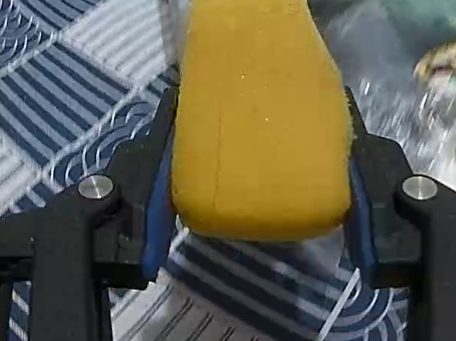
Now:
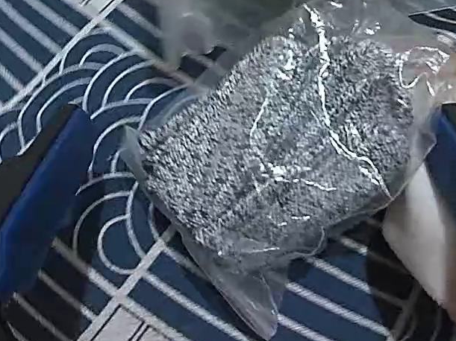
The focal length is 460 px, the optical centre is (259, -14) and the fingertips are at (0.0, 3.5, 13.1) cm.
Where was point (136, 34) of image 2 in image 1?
[167, 99]
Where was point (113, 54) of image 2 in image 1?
[149, 113]
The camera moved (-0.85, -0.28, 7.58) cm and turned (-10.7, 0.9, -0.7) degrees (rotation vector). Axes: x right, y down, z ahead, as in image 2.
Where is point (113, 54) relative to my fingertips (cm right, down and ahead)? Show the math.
In image 1: (149, 113)
Lens distortion: small
Corrected for the turn = (149, 113) rotated by (10.7, -0.9, 0.7) degrees = (144, 23)
Shift in x = 144 - 113 = 31 px
Pixels from centre = 144 - 259 = -115 px
Depth = (focal length * move right - pixels from centre * move ahead) / shift = (460 * (-0.85) - (-115) * 7.58) / 31 = (-391 - (-871.7)) / 31 = 480.7 / 31 = 15.5 cm
Right of the camera: about -5.2 cm
Down from the camera: about 2.4 cm
From the fingertips = (right, down, depth) - fingertips = (-5.2, 2.4, 15.5) - (0.0, 3.5, 13.1) = (-5.2, -1.1, 2.4) cm
Between the fingers? no
